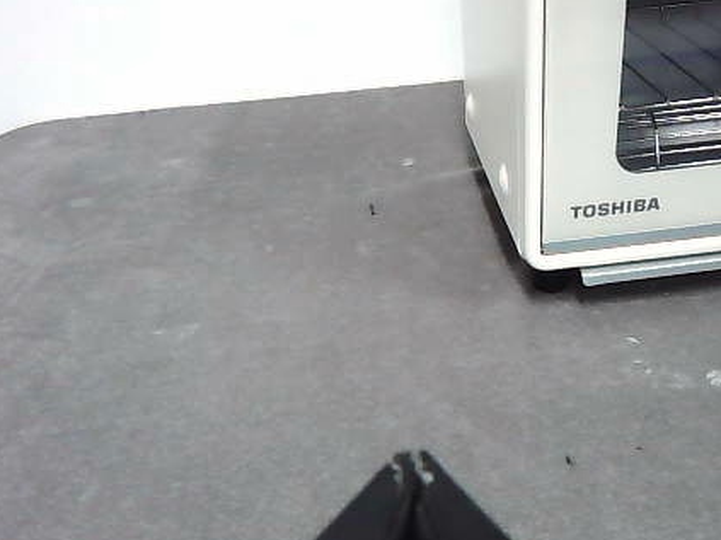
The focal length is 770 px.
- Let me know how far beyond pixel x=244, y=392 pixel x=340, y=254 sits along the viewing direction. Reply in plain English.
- From the camera, pixel x=340, y=254 is more distant than pixel x=244, y=392 by 10.7 centimetres.
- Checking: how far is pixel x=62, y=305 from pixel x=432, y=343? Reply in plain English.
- A string stretched from pixel x=62, y=305 to pixel x=432, y=343 would measure 21.5 centimetres.
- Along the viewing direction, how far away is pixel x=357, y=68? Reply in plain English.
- In this image, the depth of pixel x=357, y=68 is roughly 74.6 centimetres.
